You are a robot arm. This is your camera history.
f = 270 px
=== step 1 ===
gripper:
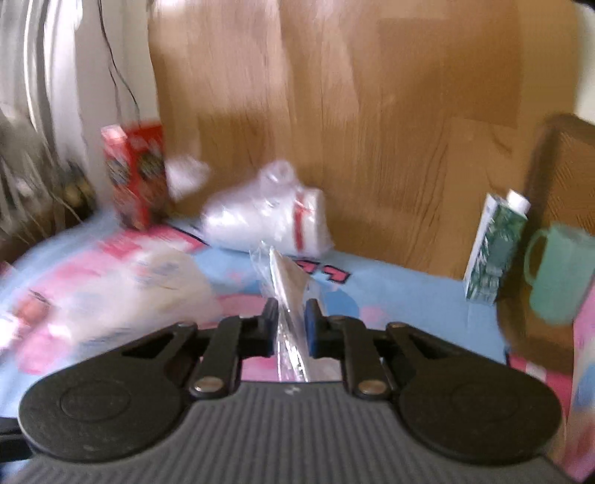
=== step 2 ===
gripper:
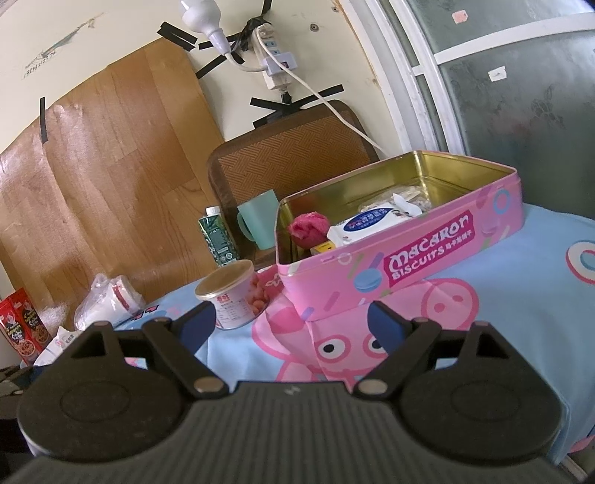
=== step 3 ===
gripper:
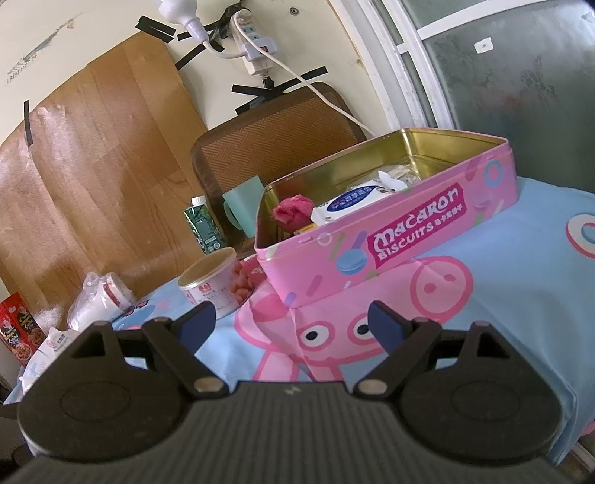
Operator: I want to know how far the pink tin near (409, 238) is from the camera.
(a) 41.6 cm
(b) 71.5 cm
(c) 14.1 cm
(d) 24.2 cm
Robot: d
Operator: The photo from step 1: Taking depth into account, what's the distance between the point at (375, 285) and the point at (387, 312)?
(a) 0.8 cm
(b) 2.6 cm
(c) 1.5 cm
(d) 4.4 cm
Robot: d
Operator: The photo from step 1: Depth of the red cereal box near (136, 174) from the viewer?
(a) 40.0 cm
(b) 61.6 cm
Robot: a
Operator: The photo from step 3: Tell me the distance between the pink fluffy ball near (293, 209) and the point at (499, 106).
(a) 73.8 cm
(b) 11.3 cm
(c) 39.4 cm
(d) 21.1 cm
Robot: c
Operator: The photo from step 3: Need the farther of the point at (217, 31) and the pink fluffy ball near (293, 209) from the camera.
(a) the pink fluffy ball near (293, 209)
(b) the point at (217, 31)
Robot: b
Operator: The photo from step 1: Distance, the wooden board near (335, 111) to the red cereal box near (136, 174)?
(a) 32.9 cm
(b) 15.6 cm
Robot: a
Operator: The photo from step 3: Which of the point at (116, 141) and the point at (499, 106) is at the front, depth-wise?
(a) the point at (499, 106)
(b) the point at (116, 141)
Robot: a
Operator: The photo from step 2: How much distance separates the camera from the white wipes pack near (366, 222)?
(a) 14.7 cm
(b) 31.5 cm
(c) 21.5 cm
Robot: b
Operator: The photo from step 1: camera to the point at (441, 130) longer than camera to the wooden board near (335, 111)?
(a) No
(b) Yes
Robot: a
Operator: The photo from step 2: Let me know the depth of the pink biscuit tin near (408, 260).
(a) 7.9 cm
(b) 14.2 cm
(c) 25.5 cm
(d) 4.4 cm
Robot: c
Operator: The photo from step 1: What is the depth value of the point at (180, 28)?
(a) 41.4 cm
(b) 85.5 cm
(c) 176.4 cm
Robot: a
